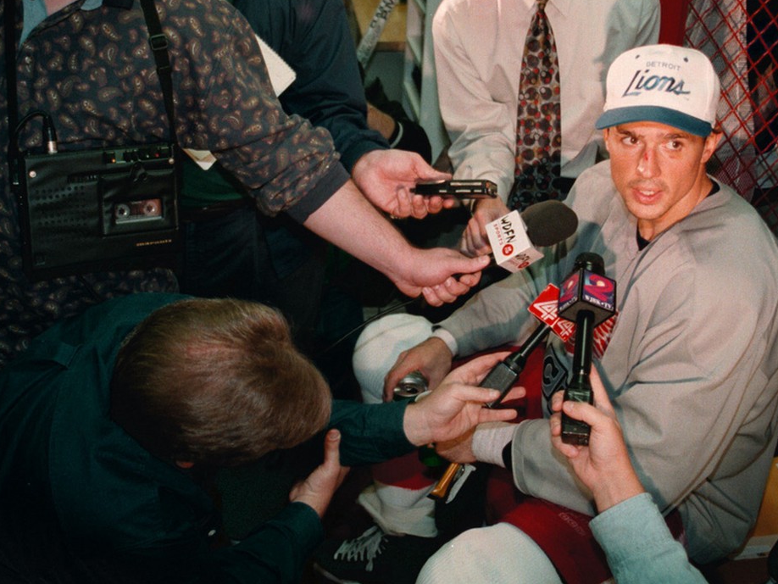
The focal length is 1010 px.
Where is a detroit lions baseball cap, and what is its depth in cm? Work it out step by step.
Location: (662, 89)
Endpoints: (605, 86), (721, 91)
Apparent span = √((721 − 605)² + (91 − 86)²) = 116 px
Physical span ≈ 21.1 cm
Depth = focal length × physical span ÷ apparent span = 1010 × 21.1 ÷ 116 = 183.7 cm
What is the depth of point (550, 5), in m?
2.671
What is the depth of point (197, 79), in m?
1.787
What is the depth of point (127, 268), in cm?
184.8
